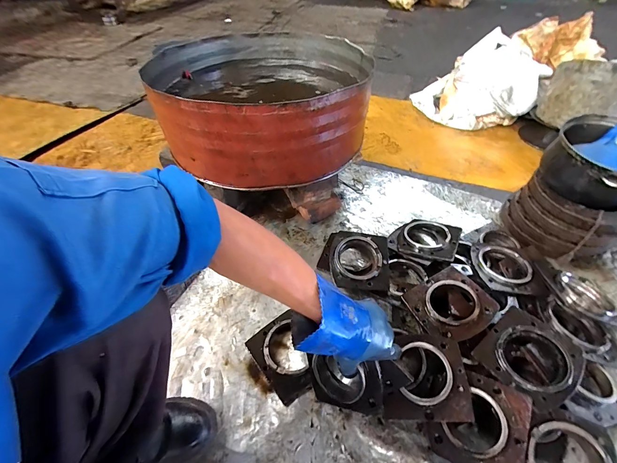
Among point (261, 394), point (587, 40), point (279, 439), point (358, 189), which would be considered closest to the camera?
point (279, 439)

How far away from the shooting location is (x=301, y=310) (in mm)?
391

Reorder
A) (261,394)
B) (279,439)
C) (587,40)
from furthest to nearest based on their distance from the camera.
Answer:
1. (587,40)
2. (261,394)
3. (279,439)

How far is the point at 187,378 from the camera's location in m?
0.580

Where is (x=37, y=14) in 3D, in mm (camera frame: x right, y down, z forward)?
(-1414, -1133, 1499)

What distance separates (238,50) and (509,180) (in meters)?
1.018

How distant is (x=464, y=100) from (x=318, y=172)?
0.937 m

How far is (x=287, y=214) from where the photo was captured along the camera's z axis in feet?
2.848

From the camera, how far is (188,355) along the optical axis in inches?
23.93

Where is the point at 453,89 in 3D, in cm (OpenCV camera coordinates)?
(64.0, -62.5, 126.6)

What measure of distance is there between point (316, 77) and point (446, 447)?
0.945 metres

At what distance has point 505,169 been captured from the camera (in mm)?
1093

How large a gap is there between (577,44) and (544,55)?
3.88 inches

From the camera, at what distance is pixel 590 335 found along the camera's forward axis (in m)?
0.618

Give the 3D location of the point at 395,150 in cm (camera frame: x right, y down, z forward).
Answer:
(34.9, -32.7, 115.2)

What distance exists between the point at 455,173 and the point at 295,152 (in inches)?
28.51

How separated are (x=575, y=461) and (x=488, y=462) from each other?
0.564ft

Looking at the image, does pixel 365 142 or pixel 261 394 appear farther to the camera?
pixel 365 142

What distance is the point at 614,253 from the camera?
29.45 inches

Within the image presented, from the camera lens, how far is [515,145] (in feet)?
3.803

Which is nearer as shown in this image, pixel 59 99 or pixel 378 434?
pixel 378 434

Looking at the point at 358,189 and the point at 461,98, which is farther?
the point at 461,98

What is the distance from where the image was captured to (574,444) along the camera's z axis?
52.0cm
